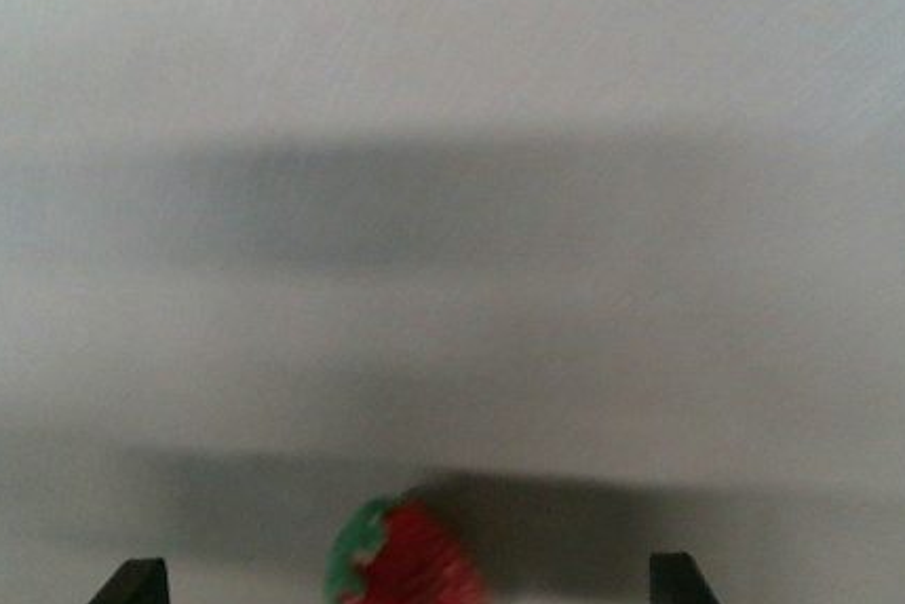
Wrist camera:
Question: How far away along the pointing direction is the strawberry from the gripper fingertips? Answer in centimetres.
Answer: 2.0cm

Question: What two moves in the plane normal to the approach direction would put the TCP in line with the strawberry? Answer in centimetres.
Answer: Left: 0.2cm; down: 1.3cm

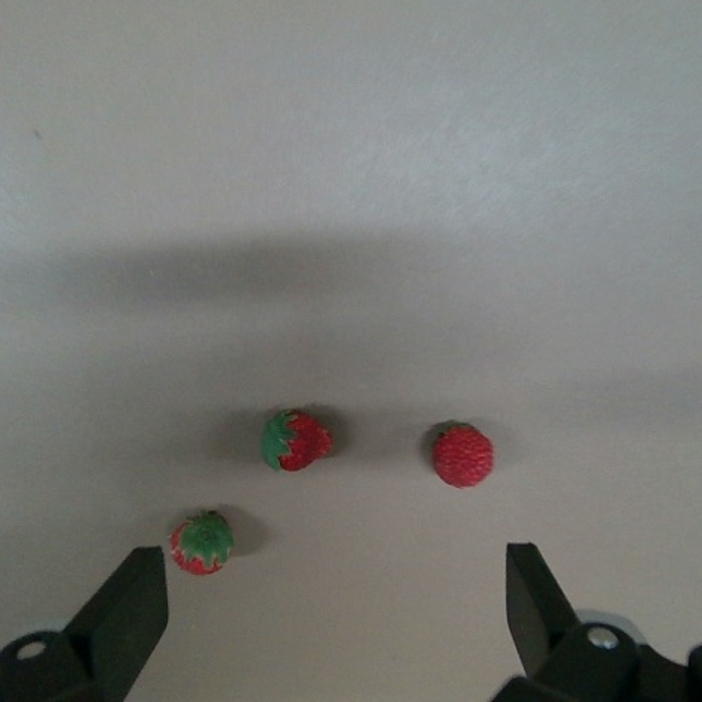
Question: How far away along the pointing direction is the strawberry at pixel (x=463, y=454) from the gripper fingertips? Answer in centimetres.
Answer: 12.5cm

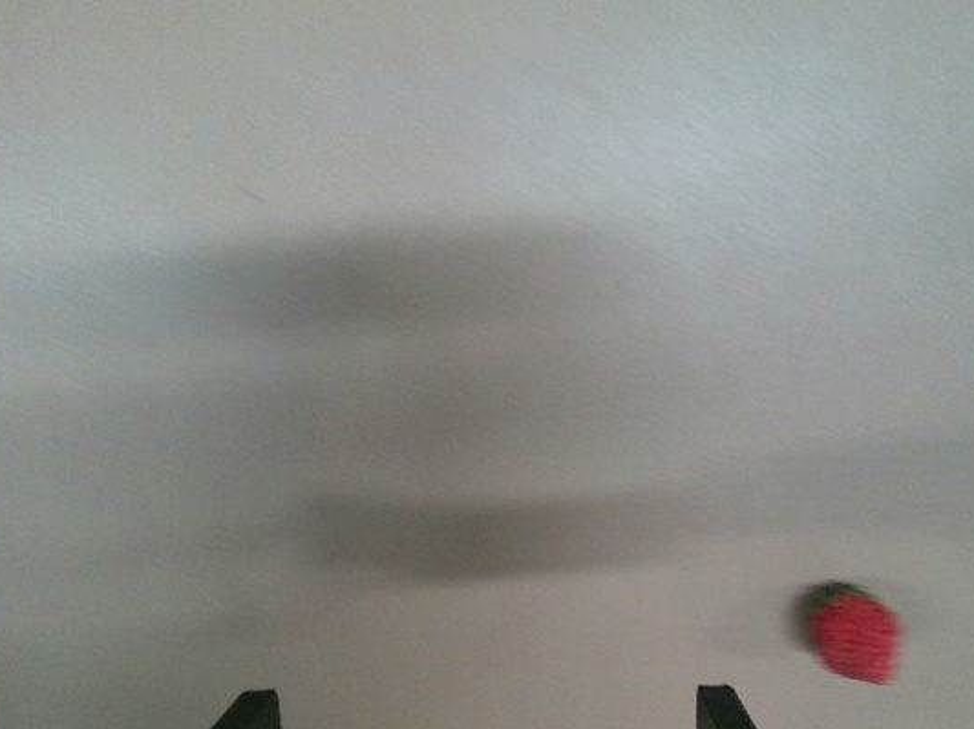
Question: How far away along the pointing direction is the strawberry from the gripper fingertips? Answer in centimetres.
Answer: 8.8cm

